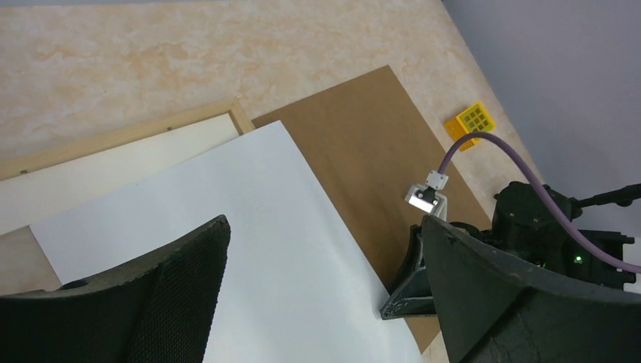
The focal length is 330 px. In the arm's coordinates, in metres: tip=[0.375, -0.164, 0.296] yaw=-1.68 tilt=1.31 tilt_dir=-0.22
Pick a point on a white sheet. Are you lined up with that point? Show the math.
White sheet: at (303, 294)
Going straight down, the gripper lands at: (230, 285)
Offset right in the image ≈ 0.091 m
Offset up in the image ≈ -0.005 m
Image right, in the arm's axes = (cos(yaw), sin(yaw)) = (cos(-1.68), sin(-1.68)) = (-0.109, -0.994)
Image up, in the arm's axes = (-sin(yaw), cos(yaw)) = (0.994, -0.109)
Move = offset right × image right + offset up × image up = 0.091 × (-0.109, -0.994) + (-0.005) × (0.994, -0.109) = (-0.015, -0.090) m
Target = tip + move = (0.375, -0.164) + (-0.015, -0.090) = (0.360, -0.254) m
Distance to move = √((-0.015)² + (-0.090)²) = 0.091 m
Lined up (within 0.02 m)? 0.091 ≥ 0.02, so no
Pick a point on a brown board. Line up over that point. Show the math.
Brown board: at (363, 138)
Going straight down, the gripper lands at: (230, 285)
Offset right in the image ≈ 0.182 m
Offset up in the image ≈ 0.240 m
Image right, in the arm's axes = (cos(yaw), sin(yaw)) = (cos(-1.68), sin(-1.68)) = (-0.109, -0.994)
Image up, in the arm's axes = (-sin(yaw), cos(yaw)) = (0.994, -0.109)
Move = offset right × image right + offset up × image up = 0.182 × (-0.109, -0.994) + 0.240 × (0.994, -0.109) = (0.219, -0.207) m
Target = tip + move = (0.375, -0.164) + (0.219, -0.207) = (0.594, -0.371) m
Distance to move = √(0.219² + (-0.207)²) = 0.301 m
Lined up to begin with (within 0.02 m)? 0.301 ≥ 0.02, so no
